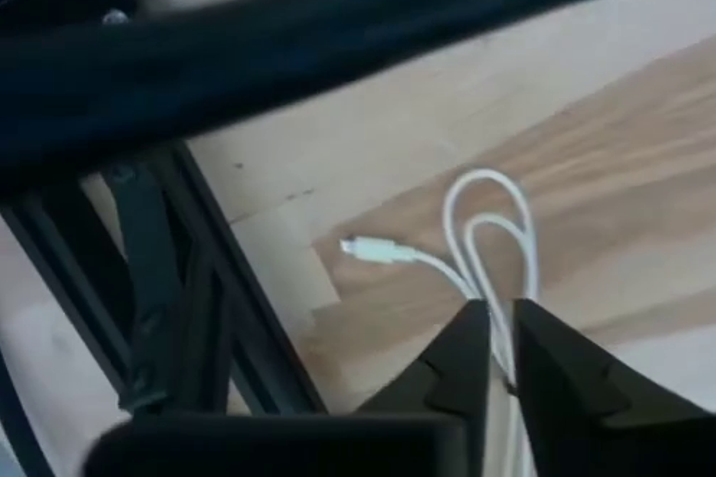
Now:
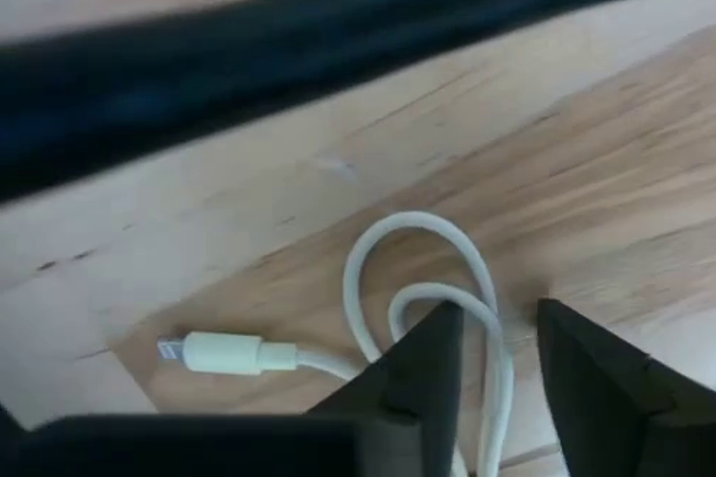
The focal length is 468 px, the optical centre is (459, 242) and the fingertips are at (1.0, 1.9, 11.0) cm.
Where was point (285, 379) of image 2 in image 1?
[407, 269]
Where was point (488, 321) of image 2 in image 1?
[522, 241]
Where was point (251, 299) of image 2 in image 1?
[392, 218]
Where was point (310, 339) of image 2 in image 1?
[423, 244]
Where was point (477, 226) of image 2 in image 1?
[522, 178]
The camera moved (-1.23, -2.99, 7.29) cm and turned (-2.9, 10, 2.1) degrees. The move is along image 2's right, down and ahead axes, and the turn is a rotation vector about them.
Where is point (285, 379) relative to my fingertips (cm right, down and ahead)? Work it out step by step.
Match in image 1: (407, 269)
Lens distortion: small
Corrected for the turn = (407, 269) rotated by (2.9, -10, -2.1) degrees = (323, 249)
Shift in y = 249 - 379 = -130 px
Pixels from centre = 249 - 242 = 7 px
Depth = (focal length · move down - pixels from centre · move ahead) / shift = (468 · (-2.99) - 7 · 7.29) / (-130) = (-1399.32 - 51.03) / (-130) = -1450.35 / (-130) = 11.2 cm
Right of the camera = (x - centre x) · depth / focal length = (285 - 459) · 11.2 / 468 = -4.2 cm
Down from the camera = (y - centre y) · depth / focal length = (379 - 242) · 11.2 / 468 = 3.3 cm
Offset = (right, down, depth) - fingertips = (-4.2, 3.3, 11.2) - (1.0, 1.9, 11.0) = (-5.2, 1.4, 0.2) cm
Would closing now pinch that exact spot? no
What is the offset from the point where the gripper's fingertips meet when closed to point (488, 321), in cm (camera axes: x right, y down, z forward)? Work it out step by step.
Match in image 1: (522, 241)
Lens distortion: small
Corrected for the turn = (522, 241) rotated by (2.9, -10, -2.1) degrees = (439, 217)
Shift in y = 217 - 321 = -104 px
Pixels from centre = 217 - 242 = -25 px
Depth = (focal length · move down - pixels from centre · move ahead) / shift = (468 · (-2.99) - (-25) · 7.29) / (-104) = (-1399.32 - (-182.25)) / (-104) = -1217.07 / (-104) = 11.7 cm
Right of the camera = (x - centre x) · depth / focal length = (488 - 459) · 11.7 / 468 = 0.7 cm
Down from the camera = (y - centre y) · depth / focal length = (321 - 242) · 11.7 / 468 = 2.0 cm
Offset = (right, down, depth) - fingertips = (0.7, 2.0, 11.7) - (1.0, 1.9, 11.0) = (-0.3, 0.1, 0.7) cm
Would closing now pinch that exact spot? maybe
